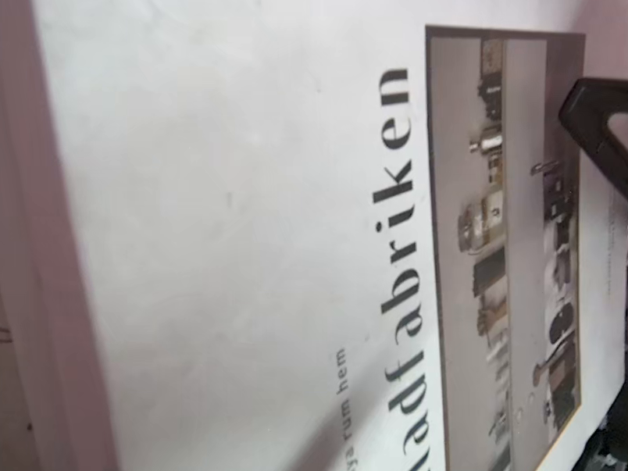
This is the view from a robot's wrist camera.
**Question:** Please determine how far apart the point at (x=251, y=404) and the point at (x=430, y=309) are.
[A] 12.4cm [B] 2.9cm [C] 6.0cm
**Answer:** [C] 6.0cm

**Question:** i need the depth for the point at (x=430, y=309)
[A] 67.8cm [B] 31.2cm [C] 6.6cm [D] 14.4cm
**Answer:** [D] 14.4cm

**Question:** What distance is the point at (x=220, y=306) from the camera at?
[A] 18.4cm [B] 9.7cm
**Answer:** [B] 9.7cm

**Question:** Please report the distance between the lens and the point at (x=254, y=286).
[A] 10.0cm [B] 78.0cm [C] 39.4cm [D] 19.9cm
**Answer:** [A] 10.0cm

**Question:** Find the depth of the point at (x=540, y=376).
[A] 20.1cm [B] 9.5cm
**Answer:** [A] 20.1cm

